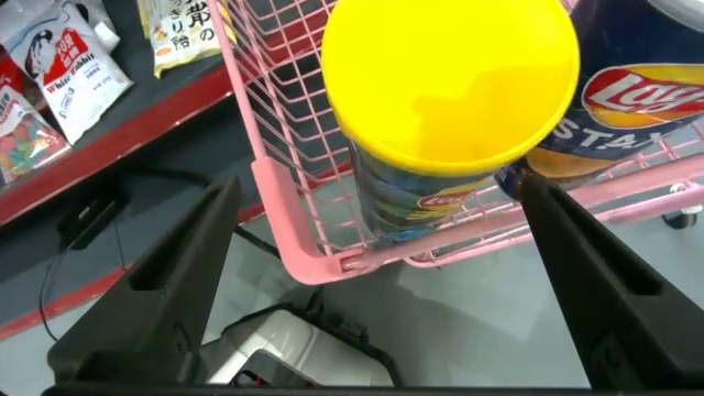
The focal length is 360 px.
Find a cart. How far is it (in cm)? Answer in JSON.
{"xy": [270, 29], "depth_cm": 45.7}
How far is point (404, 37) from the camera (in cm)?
9.9
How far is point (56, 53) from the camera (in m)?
0.512
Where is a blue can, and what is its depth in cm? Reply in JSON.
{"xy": [639, 97], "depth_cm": 12.8}
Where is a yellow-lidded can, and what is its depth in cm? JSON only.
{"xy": [451, 72], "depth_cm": 9.6}
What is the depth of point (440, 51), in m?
0.097
